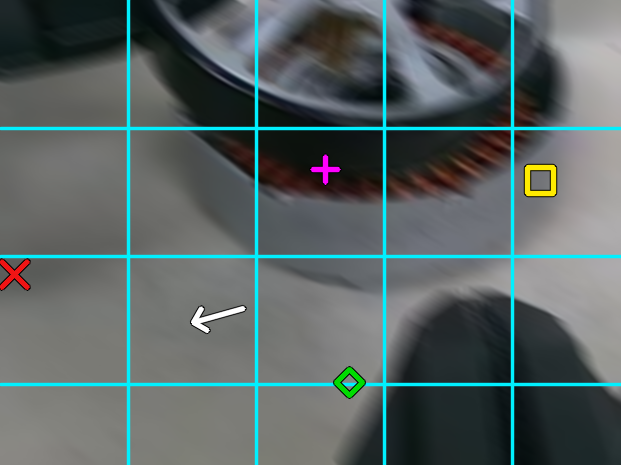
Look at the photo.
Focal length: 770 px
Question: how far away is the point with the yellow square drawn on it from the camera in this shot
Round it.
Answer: 17 cm

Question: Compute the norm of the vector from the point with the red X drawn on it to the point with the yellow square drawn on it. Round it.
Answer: 12 cm

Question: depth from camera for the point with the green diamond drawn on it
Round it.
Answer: 15 cm

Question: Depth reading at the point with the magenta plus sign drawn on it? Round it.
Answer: 15 cm

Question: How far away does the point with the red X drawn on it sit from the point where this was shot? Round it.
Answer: 19 cm

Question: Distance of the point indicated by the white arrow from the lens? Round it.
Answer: 17 cm

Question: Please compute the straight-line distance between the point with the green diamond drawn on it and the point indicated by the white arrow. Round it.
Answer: 4 cm

